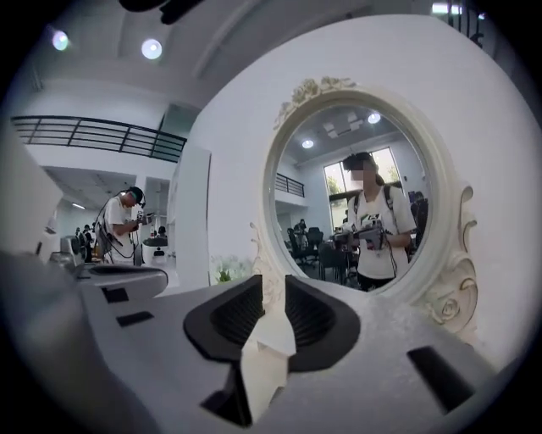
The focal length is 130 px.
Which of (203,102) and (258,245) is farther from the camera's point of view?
(203,102)

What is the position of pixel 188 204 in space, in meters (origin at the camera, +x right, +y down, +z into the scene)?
(-0.646, -0.065, 0.881)

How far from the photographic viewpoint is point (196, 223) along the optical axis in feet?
2.977

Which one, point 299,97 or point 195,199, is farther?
point 195,199

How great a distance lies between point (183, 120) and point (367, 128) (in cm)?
456.1

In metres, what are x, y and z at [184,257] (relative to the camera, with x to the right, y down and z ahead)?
(-0.644, 0.324, 0.799)

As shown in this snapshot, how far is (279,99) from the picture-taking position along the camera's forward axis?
0.420 m

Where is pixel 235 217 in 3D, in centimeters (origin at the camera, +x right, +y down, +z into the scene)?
(-17.3, 2.0, 59.5)

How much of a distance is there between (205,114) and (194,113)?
8.191ft

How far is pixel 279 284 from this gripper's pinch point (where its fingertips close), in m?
0.328

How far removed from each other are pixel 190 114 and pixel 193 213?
4.139 m

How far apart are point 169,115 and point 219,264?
449.9cm

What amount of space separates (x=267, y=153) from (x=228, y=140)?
1.661ft

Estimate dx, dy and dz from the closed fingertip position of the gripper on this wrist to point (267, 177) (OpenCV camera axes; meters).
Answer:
(-0.010, -0.181, 0.342)

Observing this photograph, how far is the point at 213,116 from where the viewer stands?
1174mm

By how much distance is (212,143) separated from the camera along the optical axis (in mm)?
1041

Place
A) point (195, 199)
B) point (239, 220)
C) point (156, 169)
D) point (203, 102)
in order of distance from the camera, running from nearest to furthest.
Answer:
point (239, 220)
point (195, 199)
point (156, 169)
point (203, 102)

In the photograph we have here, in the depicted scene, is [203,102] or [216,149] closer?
[216,149]

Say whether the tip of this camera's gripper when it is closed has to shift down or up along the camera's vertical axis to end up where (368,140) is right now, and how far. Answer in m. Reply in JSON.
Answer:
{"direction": "up", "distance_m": 0.242}

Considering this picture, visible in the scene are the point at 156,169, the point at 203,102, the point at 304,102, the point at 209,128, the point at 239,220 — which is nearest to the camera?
the point at 304,102

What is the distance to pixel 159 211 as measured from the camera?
2.618 meters

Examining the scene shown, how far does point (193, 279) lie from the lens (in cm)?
81.3

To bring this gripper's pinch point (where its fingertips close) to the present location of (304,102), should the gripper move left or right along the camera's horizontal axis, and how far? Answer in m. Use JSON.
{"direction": "right", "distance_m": 0.110}

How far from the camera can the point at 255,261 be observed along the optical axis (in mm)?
461

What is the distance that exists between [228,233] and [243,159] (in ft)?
1.254

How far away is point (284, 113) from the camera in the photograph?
370mm

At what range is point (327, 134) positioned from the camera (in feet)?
1.085
